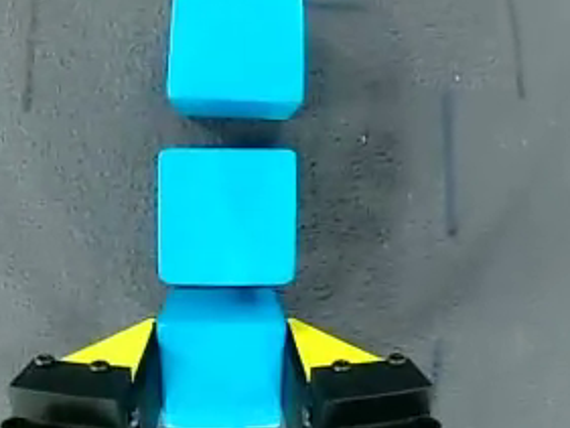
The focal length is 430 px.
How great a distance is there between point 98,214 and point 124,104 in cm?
3.3

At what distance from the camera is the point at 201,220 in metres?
0.091

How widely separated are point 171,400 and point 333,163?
0.255 ft

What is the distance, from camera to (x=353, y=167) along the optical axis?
124 millimetres

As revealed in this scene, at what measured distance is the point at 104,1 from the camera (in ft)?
0.362

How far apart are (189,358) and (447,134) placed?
98 mm

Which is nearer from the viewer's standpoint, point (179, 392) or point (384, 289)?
point (179, 392)

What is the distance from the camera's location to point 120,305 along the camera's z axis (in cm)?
12.0

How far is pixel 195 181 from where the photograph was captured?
9.0 cm

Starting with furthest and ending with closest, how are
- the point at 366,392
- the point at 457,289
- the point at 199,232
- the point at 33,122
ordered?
the point at 457,289, the point at 33,122, the point at 199,232, the point at 366,392

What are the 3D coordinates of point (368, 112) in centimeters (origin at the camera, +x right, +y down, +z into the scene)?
(2.5, -3.0, 12.3)

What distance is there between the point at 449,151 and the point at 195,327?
91 mm

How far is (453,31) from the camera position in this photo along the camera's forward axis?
4.88 inches

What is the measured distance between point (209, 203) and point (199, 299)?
1.03 inches

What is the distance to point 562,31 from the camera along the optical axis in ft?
0.424

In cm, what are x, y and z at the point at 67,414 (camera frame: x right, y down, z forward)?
(-3.7, 3.7, 6.3)

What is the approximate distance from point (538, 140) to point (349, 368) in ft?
0.357

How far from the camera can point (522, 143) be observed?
131 millimetres

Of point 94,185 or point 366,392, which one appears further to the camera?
point 94,185

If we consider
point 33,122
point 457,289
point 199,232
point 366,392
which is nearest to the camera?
point 366,392

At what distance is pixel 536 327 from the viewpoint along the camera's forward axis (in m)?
0.139

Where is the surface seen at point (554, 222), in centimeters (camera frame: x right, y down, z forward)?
(9.9, 0.5, 13.5)

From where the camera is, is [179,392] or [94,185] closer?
[179,392]
